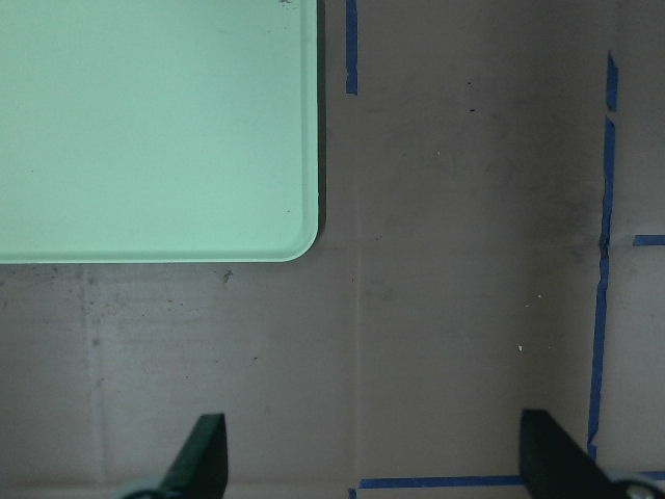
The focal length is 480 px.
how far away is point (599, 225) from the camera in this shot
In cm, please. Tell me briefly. Point (599, 225) is at a depth of 44.9cm.
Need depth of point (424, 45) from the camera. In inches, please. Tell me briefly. The z-distance from the camera to point (424, 45) is 16.7in.
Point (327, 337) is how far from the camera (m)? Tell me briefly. Point (327, 337) is at a depth of 0.451m.
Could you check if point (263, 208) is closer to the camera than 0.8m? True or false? true
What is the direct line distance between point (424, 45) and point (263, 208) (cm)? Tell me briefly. From point (424, 45) to point (263, 208) it is 20.4cm.
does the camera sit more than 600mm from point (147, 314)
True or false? false
